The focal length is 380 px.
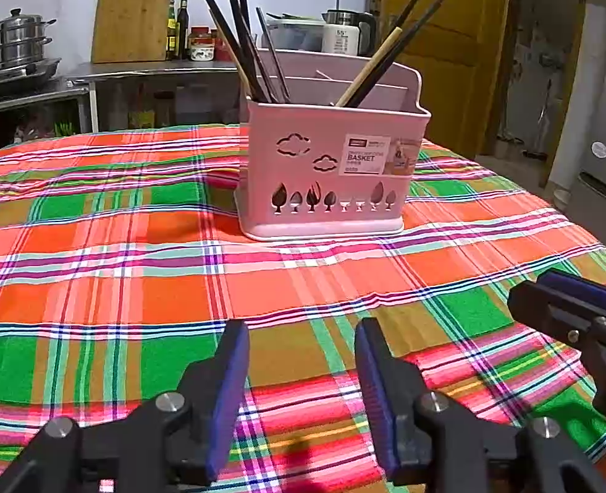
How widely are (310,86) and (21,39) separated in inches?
50.02

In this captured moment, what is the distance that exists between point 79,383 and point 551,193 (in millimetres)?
3161

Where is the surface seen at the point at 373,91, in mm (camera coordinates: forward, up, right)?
(303, 132, 61)

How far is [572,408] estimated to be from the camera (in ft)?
0.559

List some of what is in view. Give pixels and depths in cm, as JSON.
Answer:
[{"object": "cutting board", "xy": [132, 13], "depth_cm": 122.2}, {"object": "pink utensil basket", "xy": [330, 171], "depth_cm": 28.7}, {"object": "plaid tablecloth", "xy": [58, 270], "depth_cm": 23.0}, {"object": "steamer pot", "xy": [18, 44], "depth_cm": 88.3}]

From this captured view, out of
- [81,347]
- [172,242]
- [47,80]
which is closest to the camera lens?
[81,347]

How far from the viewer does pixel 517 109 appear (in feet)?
10.469

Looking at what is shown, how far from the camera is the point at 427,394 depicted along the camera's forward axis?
0.078m

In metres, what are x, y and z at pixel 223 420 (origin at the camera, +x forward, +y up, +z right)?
(0.080, -0.040, -0.018)

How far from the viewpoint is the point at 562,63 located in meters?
2.934

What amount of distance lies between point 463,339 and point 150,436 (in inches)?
8.08

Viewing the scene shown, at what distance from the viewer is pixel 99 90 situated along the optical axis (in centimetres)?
103.6

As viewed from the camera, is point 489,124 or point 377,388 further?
point 489,124

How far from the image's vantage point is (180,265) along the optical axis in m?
0.255

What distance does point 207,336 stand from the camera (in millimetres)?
209

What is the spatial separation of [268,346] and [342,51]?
134.0cm

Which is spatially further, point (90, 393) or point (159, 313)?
point (159, 313)

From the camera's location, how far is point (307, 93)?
289 mm
